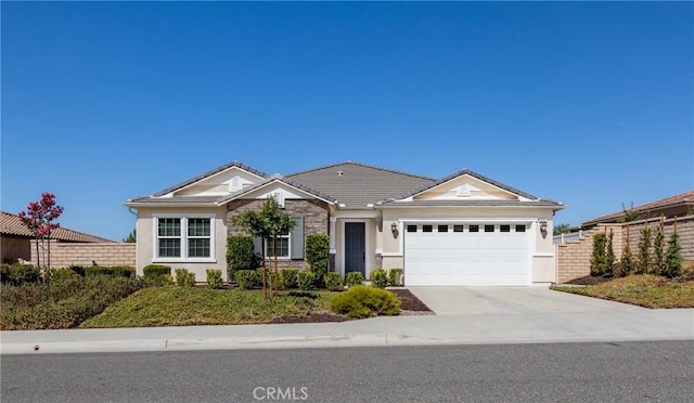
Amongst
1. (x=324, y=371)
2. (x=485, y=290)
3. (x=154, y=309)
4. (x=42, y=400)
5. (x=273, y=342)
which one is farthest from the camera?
(x=485, y=290)

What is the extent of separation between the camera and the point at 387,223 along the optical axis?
20141 millimetres

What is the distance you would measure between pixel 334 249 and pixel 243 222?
7215mm

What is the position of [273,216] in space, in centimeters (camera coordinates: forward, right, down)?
(1341, -183, 37)

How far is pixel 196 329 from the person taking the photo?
10.4 metres

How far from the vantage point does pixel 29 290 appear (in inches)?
520

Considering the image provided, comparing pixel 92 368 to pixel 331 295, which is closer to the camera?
pixel 92 368

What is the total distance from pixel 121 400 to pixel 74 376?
1634 millimetres

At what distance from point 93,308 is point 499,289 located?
12.7 m

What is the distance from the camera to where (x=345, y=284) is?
19.2 metres

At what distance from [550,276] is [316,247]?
8.79 meters

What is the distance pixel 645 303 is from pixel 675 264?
5721 millimetres

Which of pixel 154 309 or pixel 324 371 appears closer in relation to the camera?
pixel 324 371

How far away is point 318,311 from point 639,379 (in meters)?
7.20

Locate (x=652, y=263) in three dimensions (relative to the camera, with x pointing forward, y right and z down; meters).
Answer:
(18.58, 10.60, 2.17)

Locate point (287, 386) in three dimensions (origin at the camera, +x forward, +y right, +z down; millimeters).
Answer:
(6371, -704, 2202)

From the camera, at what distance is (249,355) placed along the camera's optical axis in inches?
325

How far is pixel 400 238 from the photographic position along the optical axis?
2000cm

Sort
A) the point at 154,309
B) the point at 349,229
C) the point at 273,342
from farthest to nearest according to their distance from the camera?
the point at 349,229, the point at 154,309, the point at 273,342

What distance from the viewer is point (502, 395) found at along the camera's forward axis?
5809 millimetres

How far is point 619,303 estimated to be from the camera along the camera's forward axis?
13375 mm

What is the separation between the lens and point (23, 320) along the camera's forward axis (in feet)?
36.3
